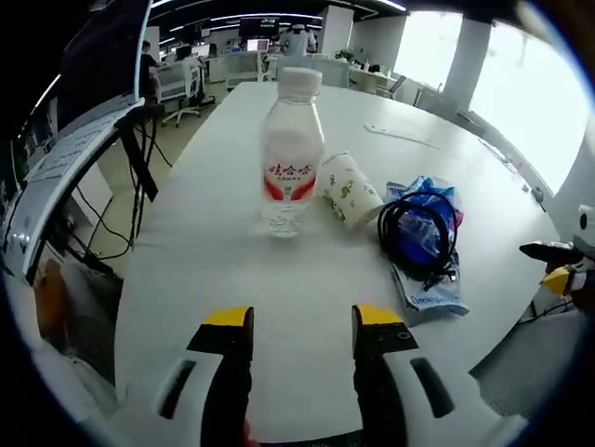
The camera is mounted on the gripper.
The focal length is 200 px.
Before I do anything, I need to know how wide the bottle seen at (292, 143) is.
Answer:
Something like 50 mm.
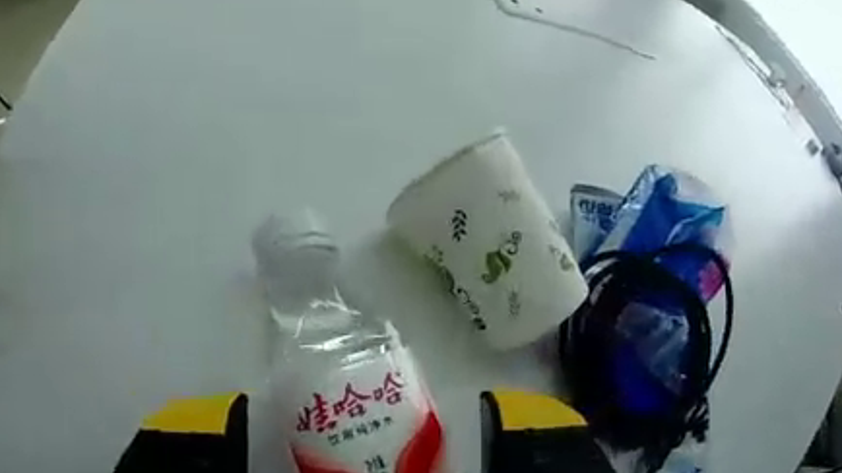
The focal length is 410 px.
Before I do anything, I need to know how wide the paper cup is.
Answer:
Something like 53 mm.
